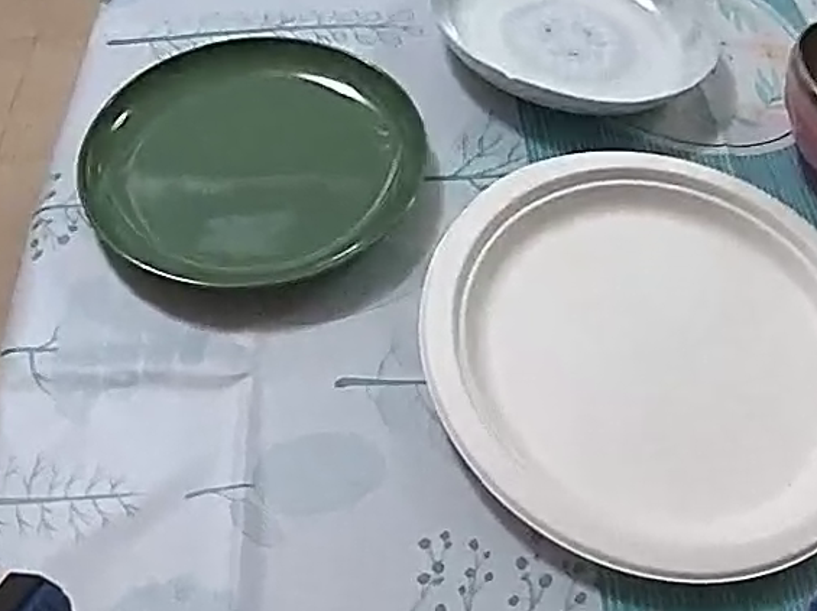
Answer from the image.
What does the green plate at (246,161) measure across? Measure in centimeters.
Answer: About 17.5 centimeters.
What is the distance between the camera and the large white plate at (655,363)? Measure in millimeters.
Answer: It's 395 millimeters away.
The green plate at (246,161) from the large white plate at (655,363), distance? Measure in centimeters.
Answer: 22.5 centimeters
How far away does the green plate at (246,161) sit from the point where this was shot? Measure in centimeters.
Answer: Its depth is about 44.0 centimeters.
